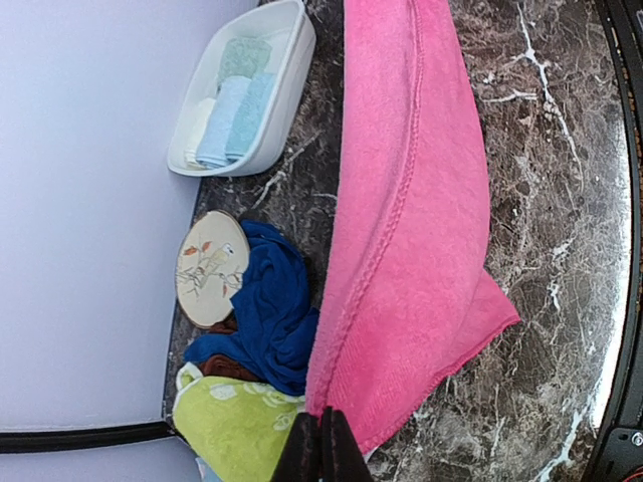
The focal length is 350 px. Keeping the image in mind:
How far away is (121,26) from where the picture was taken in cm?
50.4

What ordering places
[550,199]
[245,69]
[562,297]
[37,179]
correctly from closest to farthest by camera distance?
[562,297] → [550,199] → [37,179] → [245,69]

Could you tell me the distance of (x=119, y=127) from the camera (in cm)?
54.7

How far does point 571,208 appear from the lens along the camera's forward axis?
0.292 m

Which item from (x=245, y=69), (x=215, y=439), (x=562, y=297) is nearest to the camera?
(x=562, y=297)

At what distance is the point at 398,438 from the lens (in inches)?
13.78

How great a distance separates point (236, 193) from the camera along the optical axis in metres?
0.599

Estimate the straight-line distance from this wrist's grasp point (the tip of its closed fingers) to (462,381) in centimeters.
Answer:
29.9

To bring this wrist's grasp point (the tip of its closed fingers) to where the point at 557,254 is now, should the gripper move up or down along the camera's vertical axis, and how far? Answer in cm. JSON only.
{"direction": "up", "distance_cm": 4.1}

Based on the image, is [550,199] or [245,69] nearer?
[550,199]

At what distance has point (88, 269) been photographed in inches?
20.82

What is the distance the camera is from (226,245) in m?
0.569

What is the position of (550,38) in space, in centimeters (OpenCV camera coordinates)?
(31.0, -26.6, 32.0)

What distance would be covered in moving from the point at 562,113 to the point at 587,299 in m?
0.211

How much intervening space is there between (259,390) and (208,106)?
1.692 feet

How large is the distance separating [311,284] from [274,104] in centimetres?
26.8

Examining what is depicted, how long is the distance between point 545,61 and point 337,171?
327 mm

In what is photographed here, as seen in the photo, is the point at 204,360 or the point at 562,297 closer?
the point at 562,297

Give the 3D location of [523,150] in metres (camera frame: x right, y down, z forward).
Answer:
(0.240, -0.105, 0.332)

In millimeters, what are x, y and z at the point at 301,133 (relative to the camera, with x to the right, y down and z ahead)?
(-18, -175, 534)

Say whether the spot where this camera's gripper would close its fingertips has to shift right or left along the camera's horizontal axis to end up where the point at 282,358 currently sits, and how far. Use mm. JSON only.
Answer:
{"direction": "left", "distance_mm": 40}

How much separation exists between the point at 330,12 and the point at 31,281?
2.387 ft

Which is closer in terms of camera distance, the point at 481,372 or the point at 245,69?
the point at 481,372

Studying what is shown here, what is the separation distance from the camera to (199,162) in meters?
0.583

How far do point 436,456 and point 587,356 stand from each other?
0.196 meters

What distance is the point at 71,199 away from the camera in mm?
493

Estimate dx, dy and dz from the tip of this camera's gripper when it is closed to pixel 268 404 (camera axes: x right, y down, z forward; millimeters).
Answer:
(-62, 166, 338)
